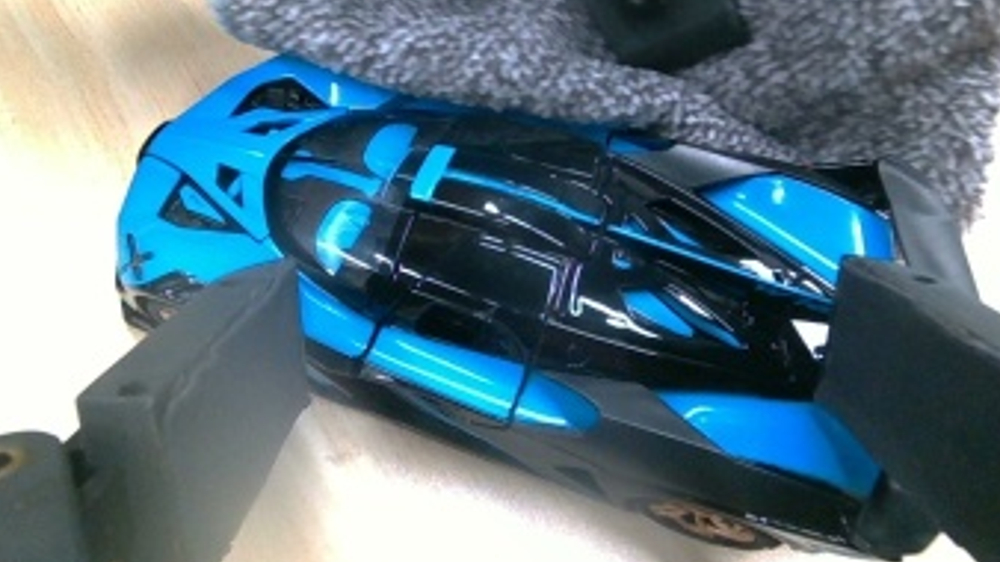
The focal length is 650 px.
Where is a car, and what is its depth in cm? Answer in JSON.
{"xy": [569, 276], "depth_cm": 9.7}
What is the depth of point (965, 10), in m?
0.11
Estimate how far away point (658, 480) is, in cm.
9.2
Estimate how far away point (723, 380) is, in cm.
9.6
